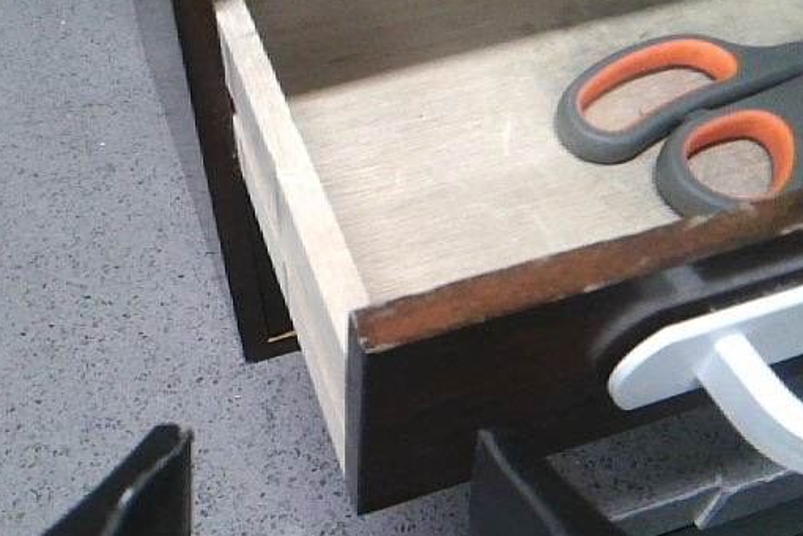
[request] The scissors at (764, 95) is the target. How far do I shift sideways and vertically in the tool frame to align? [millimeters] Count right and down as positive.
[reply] (150, -31)
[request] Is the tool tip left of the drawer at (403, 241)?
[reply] Yes
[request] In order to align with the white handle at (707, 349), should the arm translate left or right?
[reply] right
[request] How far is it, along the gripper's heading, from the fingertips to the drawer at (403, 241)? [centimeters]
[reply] 13.8
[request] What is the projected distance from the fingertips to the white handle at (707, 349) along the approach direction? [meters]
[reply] 0.047
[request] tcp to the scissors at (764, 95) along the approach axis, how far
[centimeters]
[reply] 17.1
